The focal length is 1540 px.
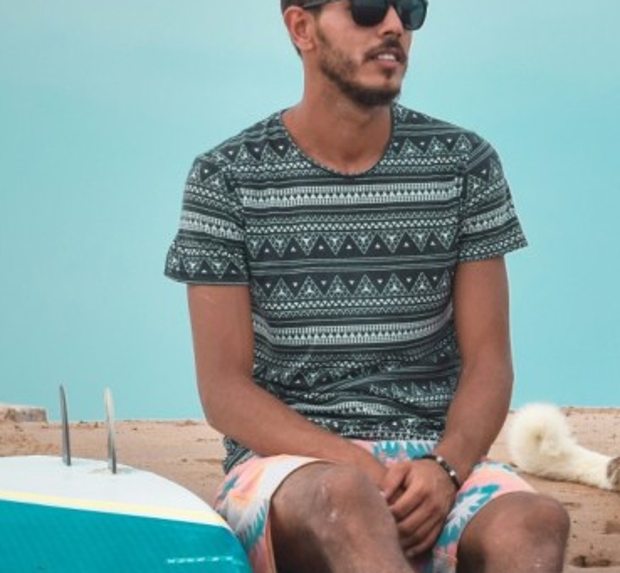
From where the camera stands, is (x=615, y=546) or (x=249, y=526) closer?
(x=249, y=526)

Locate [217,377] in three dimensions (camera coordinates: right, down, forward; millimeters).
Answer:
(-258, 255, 4359)

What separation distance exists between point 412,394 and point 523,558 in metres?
0.71

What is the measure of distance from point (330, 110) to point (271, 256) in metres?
0.46

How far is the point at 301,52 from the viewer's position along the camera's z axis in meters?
4.55

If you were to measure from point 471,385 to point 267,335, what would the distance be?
611mm

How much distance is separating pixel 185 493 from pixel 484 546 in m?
0.89

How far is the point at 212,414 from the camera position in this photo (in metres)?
4.37

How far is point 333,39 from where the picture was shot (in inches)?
173

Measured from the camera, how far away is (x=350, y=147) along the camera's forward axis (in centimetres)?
448

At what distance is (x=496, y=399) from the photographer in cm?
436

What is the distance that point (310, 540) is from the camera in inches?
158

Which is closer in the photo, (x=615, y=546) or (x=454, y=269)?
(x=454, y=269)

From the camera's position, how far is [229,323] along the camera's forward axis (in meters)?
4.39

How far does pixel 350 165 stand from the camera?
4.51 metres

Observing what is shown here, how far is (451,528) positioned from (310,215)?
0.98 metres

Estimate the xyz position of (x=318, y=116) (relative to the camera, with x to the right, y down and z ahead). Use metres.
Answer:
(0.03, -0.50, 4.50)

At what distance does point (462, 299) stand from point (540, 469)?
265cm

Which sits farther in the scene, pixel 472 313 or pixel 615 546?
pixel 615 546

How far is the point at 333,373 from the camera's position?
4.47m

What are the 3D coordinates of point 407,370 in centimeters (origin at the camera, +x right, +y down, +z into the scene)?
(29, 25, 450)
